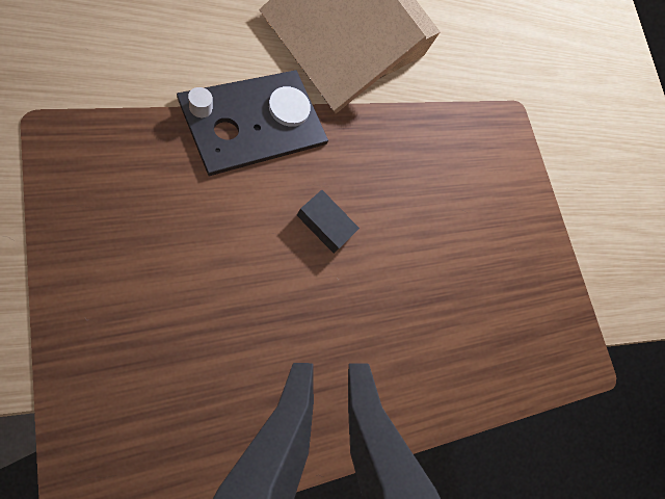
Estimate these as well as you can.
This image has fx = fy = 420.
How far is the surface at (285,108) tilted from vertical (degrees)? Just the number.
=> 90
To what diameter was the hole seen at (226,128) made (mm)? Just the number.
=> 26
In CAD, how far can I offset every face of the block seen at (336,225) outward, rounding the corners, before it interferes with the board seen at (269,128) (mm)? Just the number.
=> 55
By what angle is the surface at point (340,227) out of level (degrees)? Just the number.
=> 0
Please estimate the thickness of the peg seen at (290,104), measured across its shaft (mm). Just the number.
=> 45
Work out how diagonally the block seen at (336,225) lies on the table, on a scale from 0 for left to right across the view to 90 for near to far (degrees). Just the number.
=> 44
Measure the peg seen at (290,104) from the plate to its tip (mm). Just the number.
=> 7
